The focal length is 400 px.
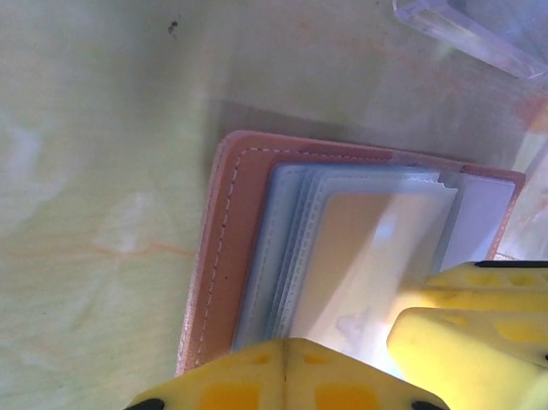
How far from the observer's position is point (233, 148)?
0.240 ft

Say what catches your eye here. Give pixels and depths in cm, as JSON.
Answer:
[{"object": "bench", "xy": [79, 171], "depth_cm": 6.1}]

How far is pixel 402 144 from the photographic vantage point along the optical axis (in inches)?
4.71

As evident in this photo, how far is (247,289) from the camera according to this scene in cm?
8.4

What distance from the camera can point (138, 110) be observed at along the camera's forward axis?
0.064 metres

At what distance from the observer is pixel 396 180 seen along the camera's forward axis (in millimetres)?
101

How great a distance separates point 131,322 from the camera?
78 mm

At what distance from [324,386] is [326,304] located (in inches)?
1.20

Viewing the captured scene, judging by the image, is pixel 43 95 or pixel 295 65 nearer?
pixel 43 95

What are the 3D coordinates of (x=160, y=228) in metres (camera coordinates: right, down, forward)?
(-0.021, 0.004, 0.075)

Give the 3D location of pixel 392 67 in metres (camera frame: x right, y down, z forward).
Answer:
(0.031, -0.036, 0.103)

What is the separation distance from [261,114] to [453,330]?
0.228 ft

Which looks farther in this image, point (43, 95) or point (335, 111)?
point (335, 111)

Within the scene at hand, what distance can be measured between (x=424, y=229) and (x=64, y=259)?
97 millimetres

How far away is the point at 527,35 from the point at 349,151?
3.09 inches

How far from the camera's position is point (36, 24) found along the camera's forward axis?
0.051 meters

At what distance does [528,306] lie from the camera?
114 millimetres

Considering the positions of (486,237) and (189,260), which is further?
(486,237)
